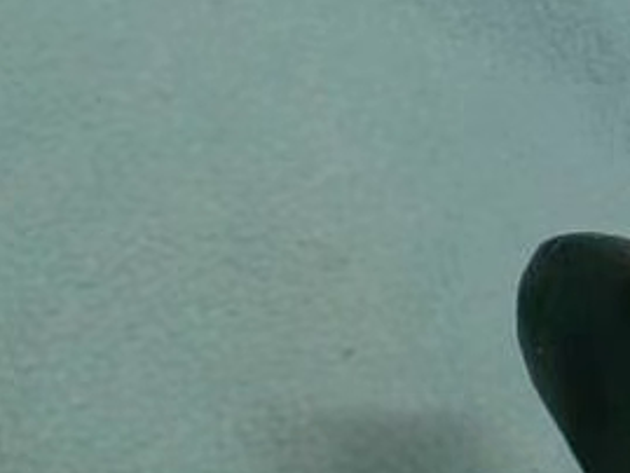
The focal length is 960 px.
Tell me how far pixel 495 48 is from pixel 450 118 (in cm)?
2.3

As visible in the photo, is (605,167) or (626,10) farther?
(626,10)

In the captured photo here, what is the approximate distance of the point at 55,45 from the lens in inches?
5.78

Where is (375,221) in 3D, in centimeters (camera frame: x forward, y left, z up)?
(15.3, -0.9, 0.3)

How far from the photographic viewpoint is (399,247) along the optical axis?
0.500 ft

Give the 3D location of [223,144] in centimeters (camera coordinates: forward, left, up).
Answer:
(15.0, 1.5, 1.5)

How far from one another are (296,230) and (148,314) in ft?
0.09

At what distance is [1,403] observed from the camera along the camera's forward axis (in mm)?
118

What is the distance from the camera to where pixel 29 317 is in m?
0.12

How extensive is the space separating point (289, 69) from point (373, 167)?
2.3cm

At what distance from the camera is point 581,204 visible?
172 mm

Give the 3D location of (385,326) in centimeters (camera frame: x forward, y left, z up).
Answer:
(14.4, -1.0, -1.3)

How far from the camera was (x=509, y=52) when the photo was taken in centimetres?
18.6

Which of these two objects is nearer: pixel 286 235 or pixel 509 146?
pixel 286 235

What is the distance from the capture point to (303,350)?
13.7cm

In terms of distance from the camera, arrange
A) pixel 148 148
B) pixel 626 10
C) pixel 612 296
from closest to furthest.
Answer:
1. pixel 612 296
2. pixel 148 148
3. pixel 626 10

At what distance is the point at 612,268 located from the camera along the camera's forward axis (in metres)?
0.10

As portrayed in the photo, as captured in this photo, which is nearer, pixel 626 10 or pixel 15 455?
pixel 15 455

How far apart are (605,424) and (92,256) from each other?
0.231ft

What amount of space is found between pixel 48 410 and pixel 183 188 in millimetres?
41

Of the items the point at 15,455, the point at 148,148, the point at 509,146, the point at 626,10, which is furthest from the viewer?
the point at 626,10

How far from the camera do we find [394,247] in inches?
5.98
